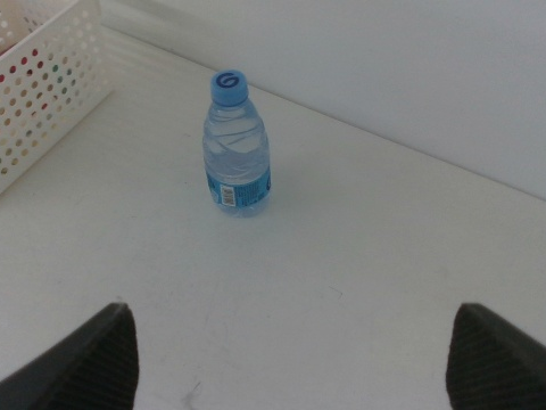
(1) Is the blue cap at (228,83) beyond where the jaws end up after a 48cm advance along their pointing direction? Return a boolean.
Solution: false
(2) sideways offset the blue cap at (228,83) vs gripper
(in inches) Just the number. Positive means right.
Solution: -1.6
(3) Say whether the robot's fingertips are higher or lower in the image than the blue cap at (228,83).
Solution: lower
